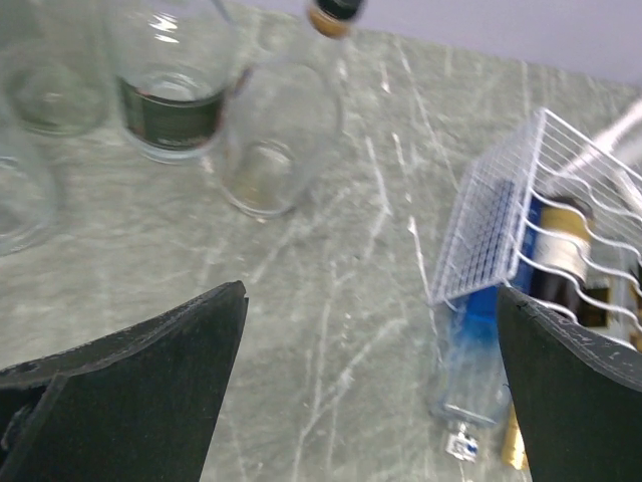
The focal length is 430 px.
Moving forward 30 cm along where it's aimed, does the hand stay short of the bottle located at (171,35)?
no
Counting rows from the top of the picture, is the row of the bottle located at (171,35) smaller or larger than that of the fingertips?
smaller
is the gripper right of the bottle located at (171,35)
yes
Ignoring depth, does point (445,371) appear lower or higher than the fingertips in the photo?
lower
